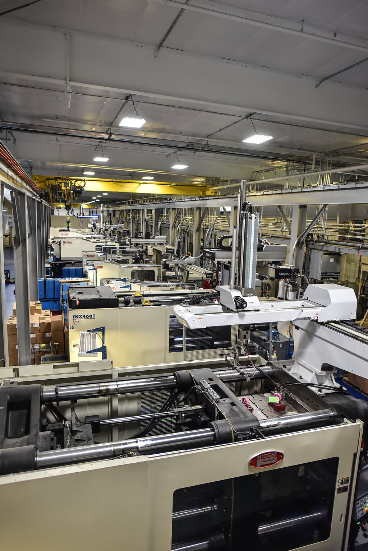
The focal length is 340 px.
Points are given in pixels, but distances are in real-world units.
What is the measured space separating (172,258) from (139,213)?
15439 millimetres

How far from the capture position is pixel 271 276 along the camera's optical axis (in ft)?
19.6

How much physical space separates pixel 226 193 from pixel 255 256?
10505 millimetres

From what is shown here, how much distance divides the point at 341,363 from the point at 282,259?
473 centimetres

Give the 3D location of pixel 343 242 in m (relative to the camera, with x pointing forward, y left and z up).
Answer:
(6.55, -3.11, 0.63)

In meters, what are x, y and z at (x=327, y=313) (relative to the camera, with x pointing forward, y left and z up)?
(2.36, -1.01, -0.27)

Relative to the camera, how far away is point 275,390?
2424 mm

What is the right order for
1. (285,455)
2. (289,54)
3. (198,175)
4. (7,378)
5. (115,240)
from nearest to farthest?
1. (285,455)
2. (7,378)
3. (289,54)
4. (198,175)
5. (115,240)

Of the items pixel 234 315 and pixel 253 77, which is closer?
pixel 234 315

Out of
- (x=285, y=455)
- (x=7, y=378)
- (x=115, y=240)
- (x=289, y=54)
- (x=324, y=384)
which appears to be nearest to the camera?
(x=285, y=455)

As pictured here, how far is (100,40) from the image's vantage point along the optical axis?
11.2 feet

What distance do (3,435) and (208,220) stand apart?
1300cm

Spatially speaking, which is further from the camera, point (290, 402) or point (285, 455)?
point (290, 402)

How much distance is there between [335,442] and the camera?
178cm

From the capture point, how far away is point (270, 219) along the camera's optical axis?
11.6 meters

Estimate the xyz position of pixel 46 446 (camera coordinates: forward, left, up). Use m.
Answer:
(1.68, 0.69, -0.85)

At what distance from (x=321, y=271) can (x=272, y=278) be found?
1.87 m

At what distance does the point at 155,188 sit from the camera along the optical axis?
1195cm

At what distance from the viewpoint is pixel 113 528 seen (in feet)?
4.80

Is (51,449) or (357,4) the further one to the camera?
(357,4)

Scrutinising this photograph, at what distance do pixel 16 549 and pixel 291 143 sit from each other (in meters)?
6.97

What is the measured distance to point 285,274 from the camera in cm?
536

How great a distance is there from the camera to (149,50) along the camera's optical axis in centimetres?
358
